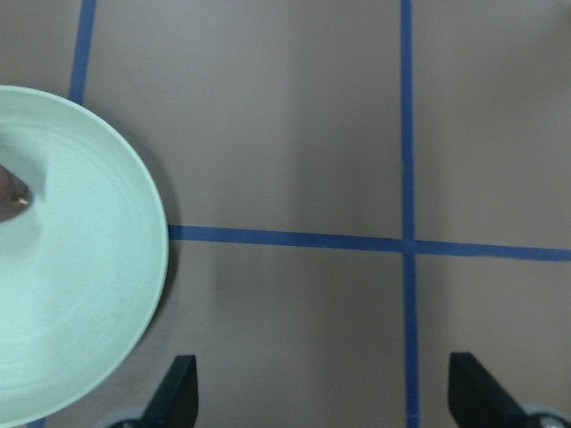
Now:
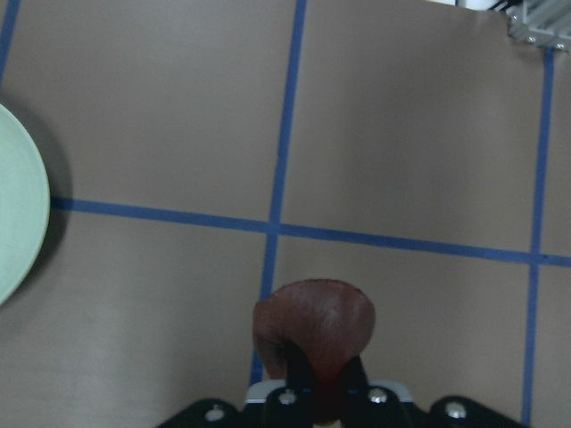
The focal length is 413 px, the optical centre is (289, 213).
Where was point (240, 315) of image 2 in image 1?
[384, 349]
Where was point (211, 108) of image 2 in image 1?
[326, 110]
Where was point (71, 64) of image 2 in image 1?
[165, 68]
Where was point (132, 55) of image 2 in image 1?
[233, 55]
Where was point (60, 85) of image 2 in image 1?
[154, 92]
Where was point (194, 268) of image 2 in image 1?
[328, 298]
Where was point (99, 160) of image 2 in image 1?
[208, 177]
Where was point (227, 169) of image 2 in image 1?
[351, 180]
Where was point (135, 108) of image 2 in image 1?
[242, 115]
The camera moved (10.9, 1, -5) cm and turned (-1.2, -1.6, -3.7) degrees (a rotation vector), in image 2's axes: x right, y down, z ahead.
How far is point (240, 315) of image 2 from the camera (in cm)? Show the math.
Same point in image 1: (384, 349)
Lens distortion: small
Without the rotation = (384, 349) rotated by (1.2, 1.6, 3.7) degrees = (387, 347)
Disparity in x = 387 - 240 = 147 px
Pixels from centre = 387 - 289 = 98 px
Depth = (focal length * move right - pixels from centre * move ahead) / disparity = (413 * 10.9 - 98 * (-5)) / 147 = (4501.7 - (-490)) / 147 = 4991.7 / 147 = 34.0 cm
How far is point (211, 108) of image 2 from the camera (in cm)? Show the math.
Same point in image 1: (326, 110)
Lens distortion: small
Without the rotation = (326, 110) rotated by (1.2, 1.6, 3.7) degrees = (345, 103)
Disparity in x = 345 - 211 = 134 px
Pixels from centre = 345 - 289 = 56 px
Depth = (focal length * move right - pixels from centre * move ahead) / disparity = (413 * 10.9 - 56 * (-5)) / 134 = (4501.7 - (-280)) / 134 = 4781.7 / 134 = 35.7 cm
